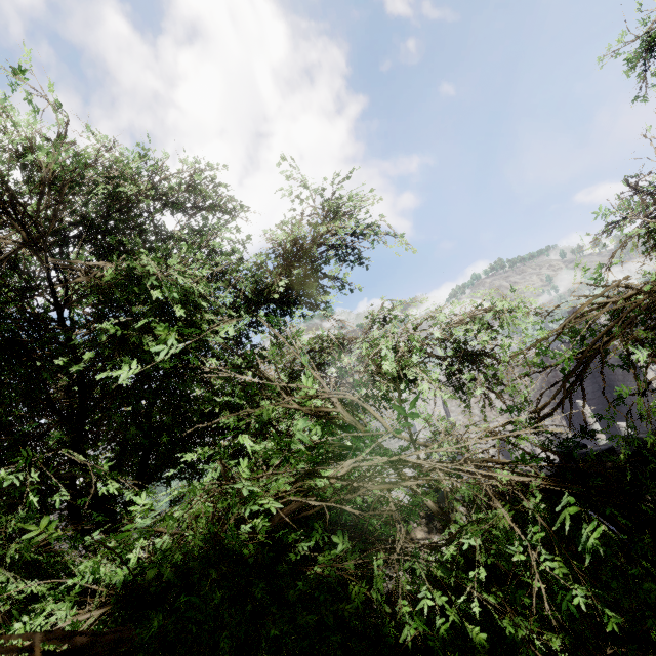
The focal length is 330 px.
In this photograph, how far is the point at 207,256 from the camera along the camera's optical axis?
5.38 meters

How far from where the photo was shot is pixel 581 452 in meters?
6.16

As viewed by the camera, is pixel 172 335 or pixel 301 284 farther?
pixel 301 284

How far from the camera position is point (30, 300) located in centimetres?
324

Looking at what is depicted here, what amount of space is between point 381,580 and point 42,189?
321 centimetres

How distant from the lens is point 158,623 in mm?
1101

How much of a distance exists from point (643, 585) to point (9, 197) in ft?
13.6

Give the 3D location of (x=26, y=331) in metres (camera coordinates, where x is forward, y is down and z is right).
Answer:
(4.53, 0.05, -4.17)

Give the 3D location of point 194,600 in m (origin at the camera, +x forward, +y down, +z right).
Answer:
(0.91, 0.75, -0.37)

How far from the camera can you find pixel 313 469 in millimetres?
1431

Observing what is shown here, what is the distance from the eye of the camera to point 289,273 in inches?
186

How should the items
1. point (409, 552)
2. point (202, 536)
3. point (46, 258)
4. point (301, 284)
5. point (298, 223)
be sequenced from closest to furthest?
point (202, 536) → point (409, 552) → point (46, 258) → point (298, 223) → point (301, 284)

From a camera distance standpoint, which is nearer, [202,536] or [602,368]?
[202,536]

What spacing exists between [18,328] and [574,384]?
6125mm

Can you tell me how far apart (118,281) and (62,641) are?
8.81 ft

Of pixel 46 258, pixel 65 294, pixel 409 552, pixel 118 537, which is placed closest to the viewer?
pixel 118 537

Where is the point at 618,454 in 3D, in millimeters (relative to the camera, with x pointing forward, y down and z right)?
(6098, 2353, 5402)

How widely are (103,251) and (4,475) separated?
3500 mm

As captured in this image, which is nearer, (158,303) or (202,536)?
(202,536)

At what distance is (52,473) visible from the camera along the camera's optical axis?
2.44 meters

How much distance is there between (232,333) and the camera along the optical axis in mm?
1856

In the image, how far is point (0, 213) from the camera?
221 cm

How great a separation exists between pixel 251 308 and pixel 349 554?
4054mm
